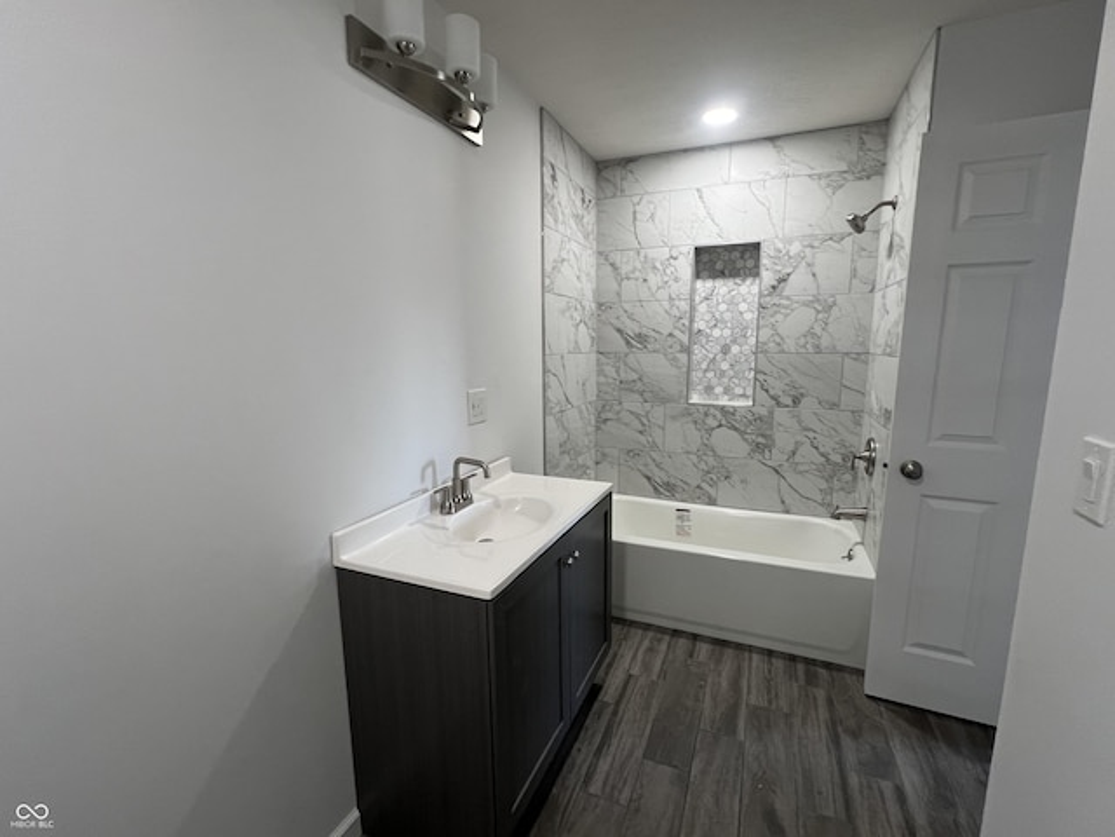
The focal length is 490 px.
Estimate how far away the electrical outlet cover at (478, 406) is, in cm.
196.1
